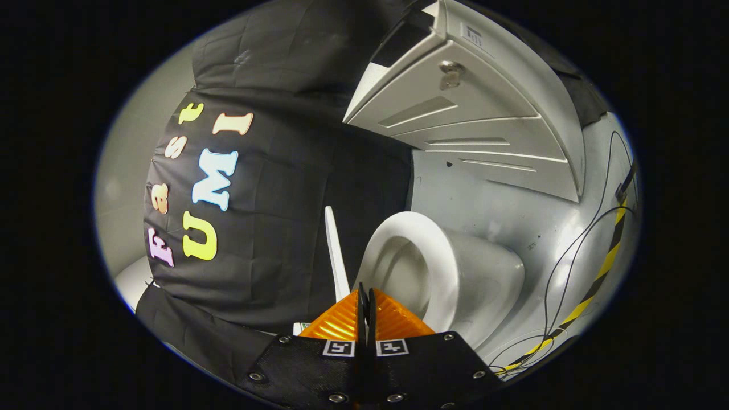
1. I want to know how far point (450, 179) is from the pale grey floor at (512, 210). Roughly is fine.
around 16 inches
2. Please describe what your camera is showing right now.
Through a round fisheye view, I see my gripper with orange fingers pointing towards a white toilet-shaped object. Colourful letters are stuck on black fabric to the left, and a pale, panelled piece of equipment sits at the upper right. Black cables and yellow-and-black striped tape run along the right side.
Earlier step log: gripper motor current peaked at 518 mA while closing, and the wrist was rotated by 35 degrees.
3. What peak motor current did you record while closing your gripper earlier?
518 mA
4. Which one is deeper in the image, point (344, 147) or the pale grey floor at (512, 210)?
point (344, 147)
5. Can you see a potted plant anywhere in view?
No, there's no potted plant.
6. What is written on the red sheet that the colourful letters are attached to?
The sheet behind the letters is black, not red, and they spell "Fast UMI".
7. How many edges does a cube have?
A cube has 12 edges.
